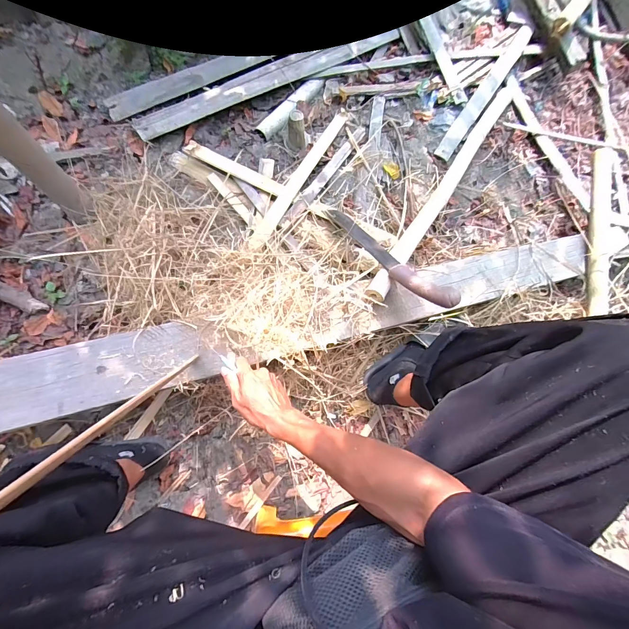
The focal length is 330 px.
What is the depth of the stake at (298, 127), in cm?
85.6
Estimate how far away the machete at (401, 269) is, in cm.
66.2
